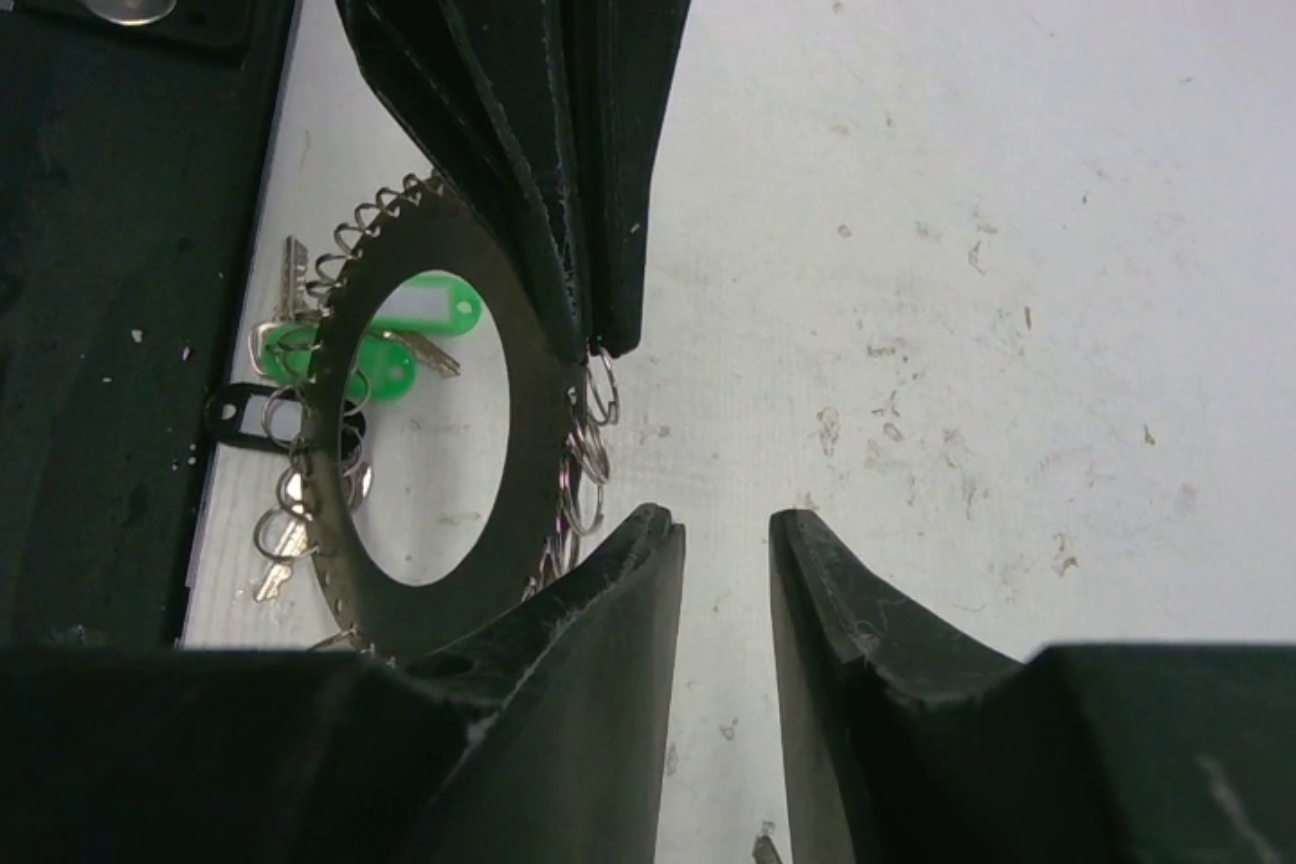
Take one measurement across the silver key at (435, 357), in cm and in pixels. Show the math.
Physical size ≈ 2.5 cm
Opposite edges: (398, 332), (459, 373)
Size in the image = sqrt((459 - 398)^2 + (373 - 332)^2) = 73 px
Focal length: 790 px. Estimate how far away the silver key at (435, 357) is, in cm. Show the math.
Distance = focal length * physical size / size in the image = 790 * 2.5 / 73 = 27.1 cm
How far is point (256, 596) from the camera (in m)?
0.246
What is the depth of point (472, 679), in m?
0.071
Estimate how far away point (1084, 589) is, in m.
0.369
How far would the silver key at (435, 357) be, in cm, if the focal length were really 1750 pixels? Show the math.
Distance = focal length * physical size / size in the image = 1750 * 2.5 / 73 = 59.9 cm
